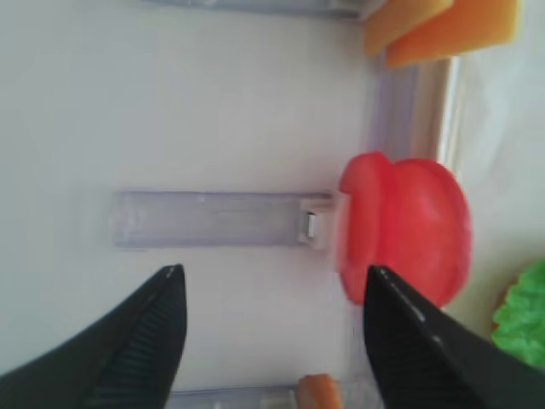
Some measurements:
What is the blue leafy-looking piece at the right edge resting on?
That piece is green, not blue; it rests on a pale surface.

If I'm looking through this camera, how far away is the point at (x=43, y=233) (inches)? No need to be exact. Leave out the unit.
10

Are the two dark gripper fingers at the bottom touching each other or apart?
They are apart.

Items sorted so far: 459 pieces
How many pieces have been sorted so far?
459 pieces

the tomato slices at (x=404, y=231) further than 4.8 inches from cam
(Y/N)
Y

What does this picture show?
A blurry close-up shows a pale surface with clear slots, rounded red pieces, orange pieces and a green ruffled piece, with two dark gripper fingers at the bottom.

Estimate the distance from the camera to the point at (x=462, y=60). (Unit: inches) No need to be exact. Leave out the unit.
10

